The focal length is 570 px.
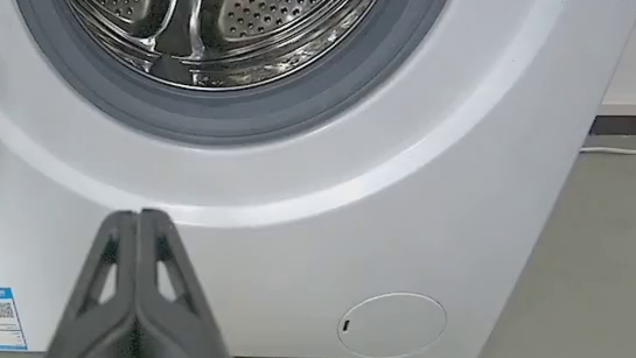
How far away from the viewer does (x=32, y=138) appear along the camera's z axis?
468 millimetres

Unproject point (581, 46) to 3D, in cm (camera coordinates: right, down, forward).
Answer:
(18.9, -9.8, 48.9)

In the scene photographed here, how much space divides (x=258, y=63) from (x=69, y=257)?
0.262m

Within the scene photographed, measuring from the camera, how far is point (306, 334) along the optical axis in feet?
2.126

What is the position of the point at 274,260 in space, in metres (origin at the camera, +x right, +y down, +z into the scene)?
(-0.043, 0.081, 0.573)

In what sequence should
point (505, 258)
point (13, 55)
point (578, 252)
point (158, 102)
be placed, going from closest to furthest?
point (13, 55), point (158, 102), point (505, 258), point (578, 252)

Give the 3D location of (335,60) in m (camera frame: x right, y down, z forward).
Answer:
(0.012, -0.098, 0.498)

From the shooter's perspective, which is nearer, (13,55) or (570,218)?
(13,55)

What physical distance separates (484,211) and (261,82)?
0.234 m

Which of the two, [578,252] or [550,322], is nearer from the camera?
[550,322]

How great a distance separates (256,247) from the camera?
1.835 ft

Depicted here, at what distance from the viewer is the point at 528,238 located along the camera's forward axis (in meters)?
0.602

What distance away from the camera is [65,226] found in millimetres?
509

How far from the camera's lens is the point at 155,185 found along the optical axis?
1.705ft

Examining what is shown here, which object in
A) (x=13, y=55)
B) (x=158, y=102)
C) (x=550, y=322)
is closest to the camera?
(x=13, y=55)

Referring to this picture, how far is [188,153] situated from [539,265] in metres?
0.600

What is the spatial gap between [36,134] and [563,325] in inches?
27.29

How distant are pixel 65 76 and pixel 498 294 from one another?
47.9 centimetres

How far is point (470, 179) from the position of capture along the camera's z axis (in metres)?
0.549

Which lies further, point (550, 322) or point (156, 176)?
point (550, 322)

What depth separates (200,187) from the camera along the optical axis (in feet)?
1.731

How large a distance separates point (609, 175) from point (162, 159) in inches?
34.27

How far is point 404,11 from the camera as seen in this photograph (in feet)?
1.547
